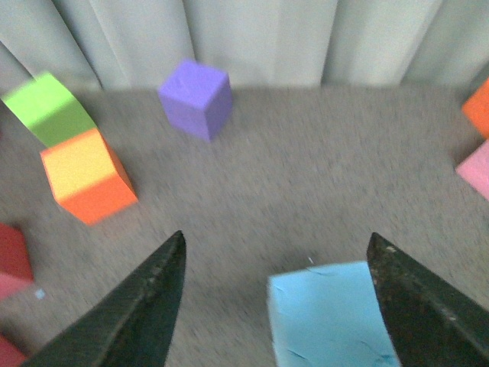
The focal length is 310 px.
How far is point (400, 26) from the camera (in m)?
0.337
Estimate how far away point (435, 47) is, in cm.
37.2
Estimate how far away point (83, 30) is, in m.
0.365
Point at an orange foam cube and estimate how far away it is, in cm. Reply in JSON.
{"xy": [89, 180], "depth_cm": 28.0}
